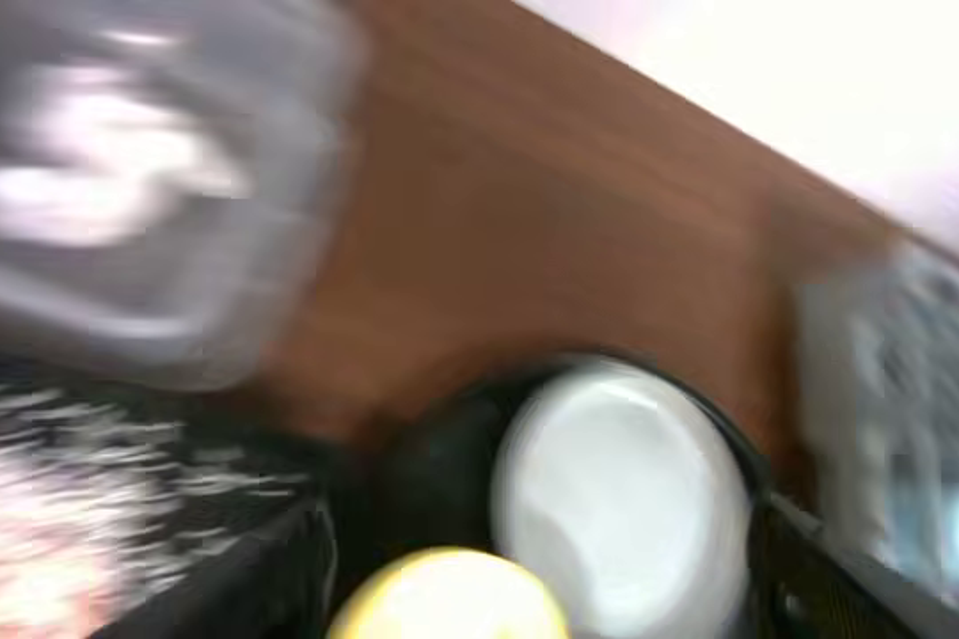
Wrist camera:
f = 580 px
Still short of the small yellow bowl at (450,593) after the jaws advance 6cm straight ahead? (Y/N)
Y
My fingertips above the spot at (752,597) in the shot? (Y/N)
Y
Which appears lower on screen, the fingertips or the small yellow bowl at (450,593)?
the small yellow bowl at (450,593)
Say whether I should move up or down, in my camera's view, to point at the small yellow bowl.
down
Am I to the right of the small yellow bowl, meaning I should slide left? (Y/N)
Y
